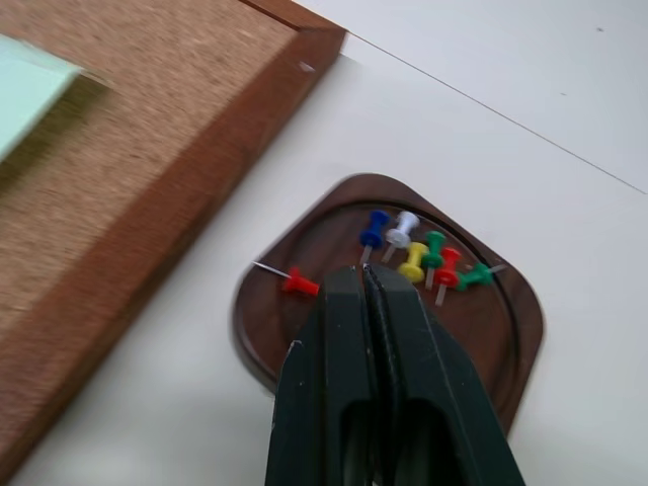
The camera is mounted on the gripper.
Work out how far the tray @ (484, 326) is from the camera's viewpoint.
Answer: Approx. 13.3 cm
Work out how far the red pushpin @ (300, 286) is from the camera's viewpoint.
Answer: Approx. 11.9 cm
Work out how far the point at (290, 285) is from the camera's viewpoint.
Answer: Approx. 11.9 cm
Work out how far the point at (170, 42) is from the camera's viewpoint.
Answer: Approx. 15.6 cm
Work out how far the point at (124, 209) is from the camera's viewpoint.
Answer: Approx. 11.3 cm
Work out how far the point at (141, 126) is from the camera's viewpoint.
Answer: Approx. 13.1 cm
